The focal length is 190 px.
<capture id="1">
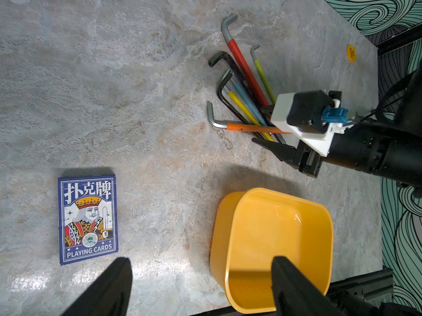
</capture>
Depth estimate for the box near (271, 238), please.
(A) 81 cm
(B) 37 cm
B
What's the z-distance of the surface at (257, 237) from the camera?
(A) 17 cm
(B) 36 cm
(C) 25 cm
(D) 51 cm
B
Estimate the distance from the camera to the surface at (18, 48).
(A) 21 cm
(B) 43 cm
A
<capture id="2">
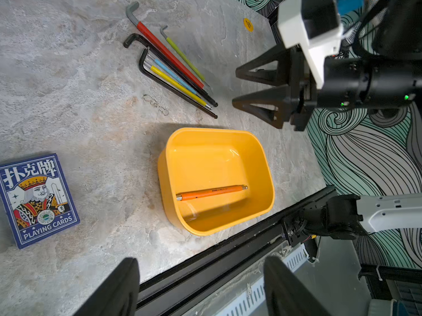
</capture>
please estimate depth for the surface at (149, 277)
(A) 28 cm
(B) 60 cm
A
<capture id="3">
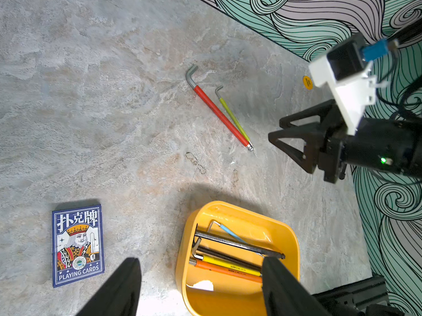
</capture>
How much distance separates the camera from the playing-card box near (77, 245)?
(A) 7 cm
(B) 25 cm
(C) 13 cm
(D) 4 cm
B
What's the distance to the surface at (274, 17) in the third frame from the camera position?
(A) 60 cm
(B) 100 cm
A
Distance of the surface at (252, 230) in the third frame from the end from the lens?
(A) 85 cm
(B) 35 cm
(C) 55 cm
B
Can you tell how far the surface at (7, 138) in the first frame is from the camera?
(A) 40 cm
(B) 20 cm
B
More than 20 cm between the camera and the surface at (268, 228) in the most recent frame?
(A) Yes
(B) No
A
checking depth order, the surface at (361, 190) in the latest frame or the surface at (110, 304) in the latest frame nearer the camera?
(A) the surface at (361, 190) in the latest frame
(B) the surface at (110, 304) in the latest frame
B
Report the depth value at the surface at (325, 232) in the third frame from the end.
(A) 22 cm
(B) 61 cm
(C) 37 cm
C
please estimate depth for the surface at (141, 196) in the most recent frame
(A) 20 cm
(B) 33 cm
B
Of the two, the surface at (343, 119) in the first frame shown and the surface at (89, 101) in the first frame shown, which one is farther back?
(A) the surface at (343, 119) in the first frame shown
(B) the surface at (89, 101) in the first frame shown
B
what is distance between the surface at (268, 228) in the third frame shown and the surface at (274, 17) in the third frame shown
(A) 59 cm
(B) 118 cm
A
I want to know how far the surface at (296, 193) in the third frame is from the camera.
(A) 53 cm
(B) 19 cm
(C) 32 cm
A
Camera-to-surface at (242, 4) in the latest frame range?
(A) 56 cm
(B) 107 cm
A
